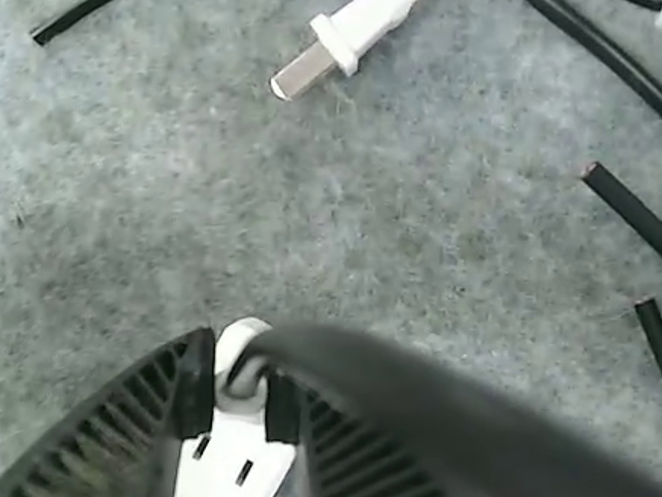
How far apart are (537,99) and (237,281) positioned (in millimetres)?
96

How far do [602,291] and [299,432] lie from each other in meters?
0.108

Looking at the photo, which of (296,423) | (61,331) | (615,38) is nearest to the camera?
(296,423)

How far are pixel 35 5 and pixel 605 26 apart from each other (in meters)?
0.168

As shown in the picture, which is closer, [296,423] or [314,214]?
[296,423]

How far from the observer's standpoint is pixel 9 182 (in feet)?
0.688

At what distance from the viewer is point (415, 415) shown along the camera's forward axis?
106 mm

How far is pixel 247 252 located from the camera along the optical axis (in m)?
0.199

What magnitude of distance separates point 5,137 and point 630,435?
199mm

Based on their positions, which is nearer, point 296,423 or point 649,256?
point 296,423

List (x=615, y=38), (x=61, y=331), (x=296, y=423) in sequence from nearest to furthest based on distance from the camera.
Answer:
(x=296, y=423)
(x=615, y=38)
(x=61, y=331)

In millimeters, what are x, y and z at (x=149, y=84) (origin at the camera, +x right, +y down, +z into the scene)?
(-56, -51, 207)

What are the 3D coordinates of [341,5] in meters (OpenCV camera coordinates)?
(0.003, -0.069, 0.195)

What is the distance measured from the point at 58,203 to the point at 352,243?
0.092 metres

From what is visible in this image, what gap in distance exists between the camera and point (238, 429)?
0.177 metres

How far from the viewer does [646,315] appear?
177mm

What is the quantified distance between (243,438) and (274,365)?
0.064m

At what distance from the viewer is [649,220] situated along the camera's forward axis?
0.569 ft

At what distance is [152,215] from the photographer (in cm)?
20.4

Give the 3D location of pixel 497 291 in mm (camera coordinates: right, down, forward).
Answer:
(44, 12, 190)

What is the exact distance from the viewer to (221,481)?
17.6 cm

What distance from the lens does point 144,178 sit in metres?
0.205
